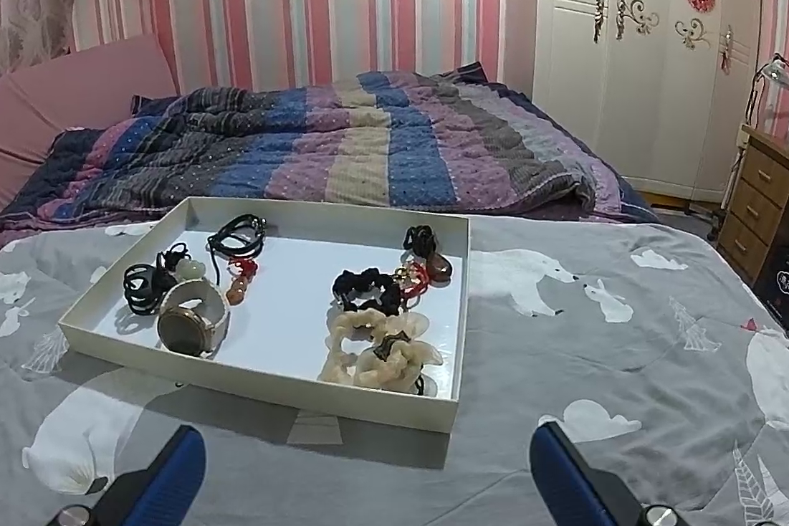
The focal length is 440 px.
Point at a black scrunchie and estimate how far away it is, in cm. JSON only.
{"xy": [350, 286], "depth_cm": 38.2}
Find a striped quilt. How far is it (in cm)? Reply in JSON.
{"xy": [378, 137], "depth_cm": 145.5}
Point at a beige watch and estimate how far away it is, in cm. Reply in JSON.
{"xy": [190, 331], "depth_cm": 31.7}
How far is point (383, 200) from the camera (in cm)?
107.4
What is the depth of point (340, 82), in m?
2.456
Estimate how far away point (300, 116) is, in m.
1.564
